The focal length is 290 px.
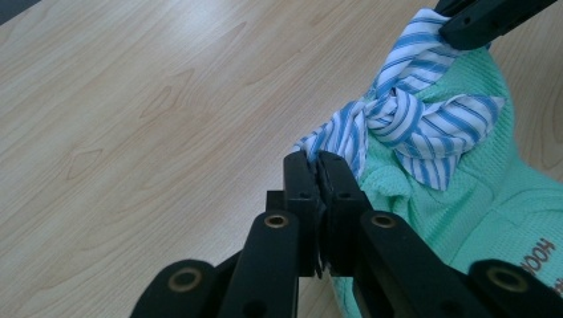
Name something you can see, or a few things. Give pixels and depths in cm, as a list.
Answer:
- knot [391,110]: 11.3 cm

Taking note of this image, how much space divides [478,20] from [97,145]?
0.252 meters

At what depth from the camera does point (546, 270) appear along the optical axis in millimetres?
178

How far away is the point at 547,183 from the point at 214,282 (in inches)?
9.72

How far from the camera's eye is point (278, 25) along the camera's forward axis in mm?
270

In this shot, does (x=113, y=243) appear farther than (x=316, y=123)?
No

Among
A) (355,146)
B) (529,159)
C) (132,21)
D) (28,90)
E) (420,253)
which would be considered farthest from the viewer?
(132,21)

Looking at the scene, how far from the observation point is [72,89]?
0.241 metres

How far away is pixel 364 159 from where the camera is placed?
12.8 centimetres

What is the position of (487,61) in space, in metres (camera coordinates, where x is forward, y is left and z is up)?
(0.142, -0.103, 0.048)

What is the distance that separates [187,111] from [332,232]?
186 millimetres

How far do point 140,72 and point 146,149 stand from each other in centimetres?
7.7

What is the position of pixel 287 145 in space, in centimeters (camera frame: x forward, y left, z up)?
(22.0, -0.6, 1.0)

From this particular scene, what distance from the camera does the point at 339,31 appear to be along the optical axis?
0.267 m

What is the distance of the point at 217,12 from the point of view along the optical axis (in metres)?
0.277

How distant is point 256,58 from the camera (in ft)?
0.832

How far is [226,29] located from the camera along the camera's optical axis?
26.8cm

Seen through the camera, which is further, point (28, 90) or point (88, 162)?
point (28, 90)
